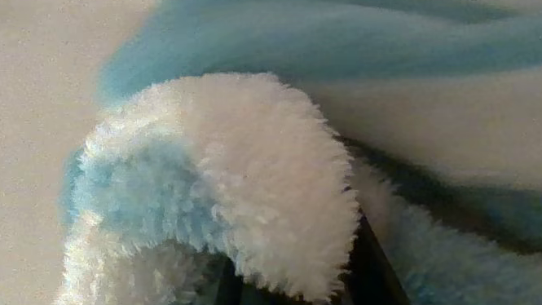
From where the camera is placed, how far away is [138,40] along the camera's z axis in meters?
0.200

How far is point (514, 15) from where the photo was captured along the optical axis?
160 mm

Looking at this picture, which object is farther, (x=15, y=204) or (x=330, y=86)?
(x=15, y=204)

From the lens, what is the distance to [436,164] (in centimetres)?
16.5

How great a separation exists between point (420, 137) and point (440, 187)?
1.7cm

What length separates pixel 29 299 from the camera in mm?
206

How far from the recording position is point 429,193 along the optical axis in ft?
0.542

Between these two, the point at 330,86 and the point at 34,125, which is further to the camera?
the point at 34,125

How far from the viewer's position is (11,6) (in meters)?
0.223

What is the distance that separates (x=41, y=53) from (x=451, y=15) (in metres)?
0.157

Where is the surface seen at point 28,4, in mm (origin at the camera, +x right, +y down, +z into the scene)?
(-101, -61, 220)

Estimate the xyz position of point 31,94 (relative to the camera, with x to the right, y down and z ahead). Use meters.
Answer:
(-0.099, -0.024, 0.215)

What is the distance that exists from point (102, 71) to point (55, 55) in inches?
0.97

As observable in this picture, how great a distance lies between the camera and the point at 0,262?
21.2 cm

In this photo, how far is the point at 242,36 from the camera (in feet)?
0.601

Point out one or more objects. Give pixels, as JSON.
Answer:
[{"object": "cloth", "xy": [236, 182]}]

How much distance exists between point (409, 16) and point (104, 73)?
114mm
